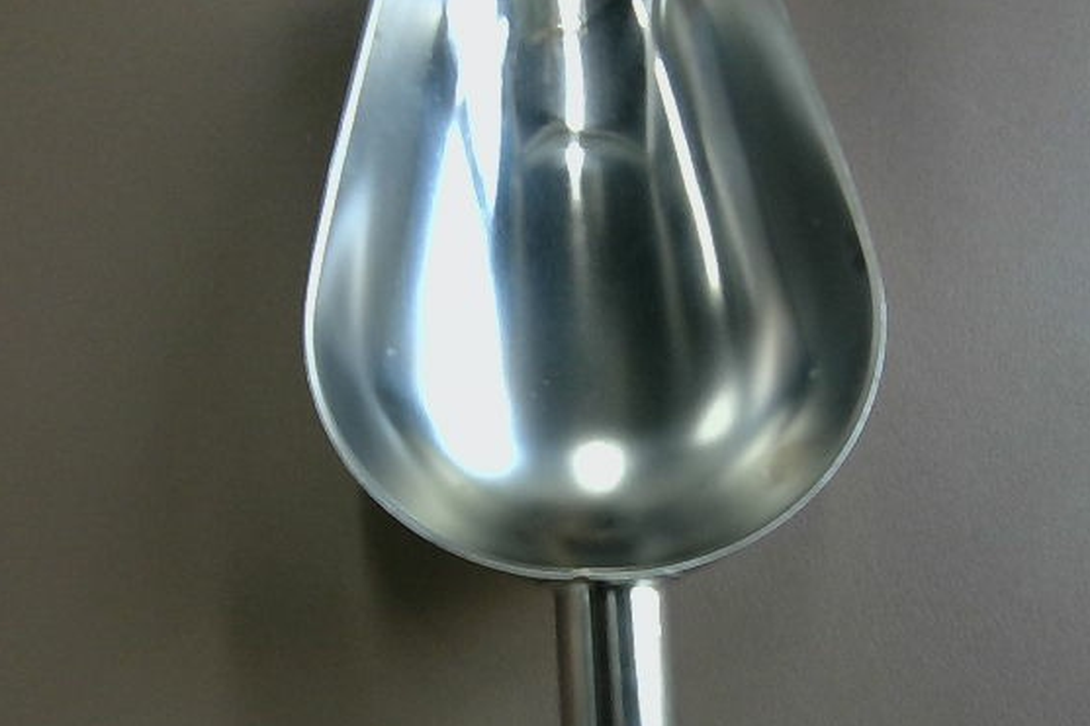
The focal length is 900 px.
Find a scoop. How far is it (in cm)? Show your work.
Position in the image: (572, 441)
Edges: (349, 465), (836, 465)
Size in the image = 836 - 349 = 487 px
Physical size ≈ 8.0 cm
Distance from the camera = focal length · physical size / size in the image = 900 · 8.0 / 487 = 14.8 cm
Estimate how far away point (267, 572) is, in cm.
19.0
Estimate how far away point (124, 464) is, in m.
0.192
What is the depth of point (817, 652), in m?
0.187
